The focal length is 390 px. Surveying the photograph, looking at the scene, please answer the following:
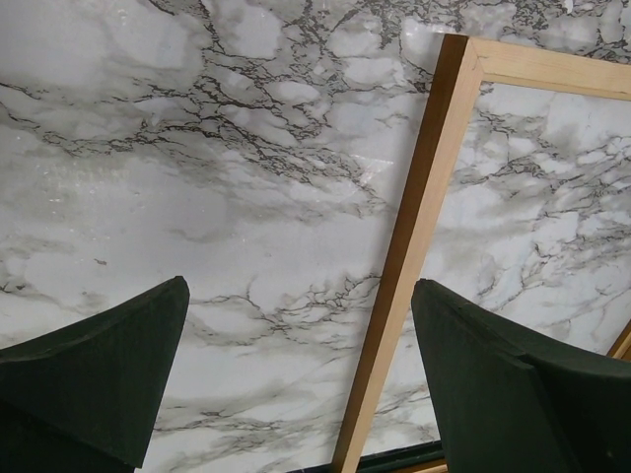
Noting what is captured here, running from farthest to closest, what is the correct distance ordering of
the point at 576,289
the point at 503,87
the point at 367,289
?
the point at 576,289, the point at 367,289, the point at 503,87

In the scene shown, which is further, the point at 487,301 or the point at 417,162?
the point at 487,301

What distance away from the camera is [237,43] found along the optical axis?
17.2 centimetres

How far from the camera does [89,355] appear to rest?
0.274ft

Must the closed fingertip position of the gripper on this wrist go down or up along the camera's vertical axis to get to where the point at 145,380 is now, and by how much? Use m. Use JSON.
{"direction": "down", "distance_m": 0.022}

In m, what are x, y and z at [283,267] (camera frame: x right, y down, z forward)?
(-0.022, 0.016, 0.240)

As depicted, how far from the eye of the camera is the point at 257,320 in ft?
0.84

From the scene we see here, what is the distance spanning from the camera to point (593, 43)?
0.737ft

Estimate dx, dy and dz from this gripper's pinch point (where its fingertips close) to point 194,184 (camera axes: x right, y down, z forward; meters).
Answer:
(-0.057, -0.048, 0.049)

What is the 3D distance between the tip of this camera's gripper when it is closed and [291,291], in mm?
104

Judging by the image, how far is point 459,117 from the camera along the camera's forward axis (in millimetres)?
201

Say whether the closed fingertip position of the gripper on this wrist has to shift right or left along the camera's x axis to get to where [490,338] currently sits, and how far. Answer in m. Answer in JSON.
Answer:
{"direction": "right", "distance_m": 0.045}

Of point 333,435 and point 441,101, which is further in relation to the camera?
point 333,435

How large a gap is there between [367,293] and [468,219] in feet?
0.28

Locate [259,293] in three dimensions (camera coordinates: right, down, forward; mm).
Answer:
(-37, 33, 245)

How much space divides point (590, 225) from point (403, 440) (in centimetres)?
26.9

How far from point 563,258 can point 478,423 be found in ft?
0.94

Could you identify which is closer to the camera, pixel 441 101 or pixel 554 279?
pixel 441 101

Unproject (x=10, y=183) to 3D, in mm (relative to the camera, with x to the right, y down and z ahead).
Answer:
(-140, -26, 173)

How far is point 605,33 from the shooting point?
0.734ft

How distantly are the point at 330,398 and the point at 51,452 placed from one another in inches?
10.73

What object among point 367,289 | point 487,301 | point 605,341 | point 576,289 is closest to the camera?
point 367,289

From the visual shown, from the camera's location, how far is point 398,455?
1.349ft

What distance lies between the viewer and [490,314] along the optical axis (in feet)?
0.34

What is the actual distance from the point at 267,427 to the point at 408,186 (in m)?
0.23

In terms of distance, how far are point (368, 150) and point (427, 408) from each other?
27.8 cm

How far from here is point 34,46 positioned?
5.97 inches
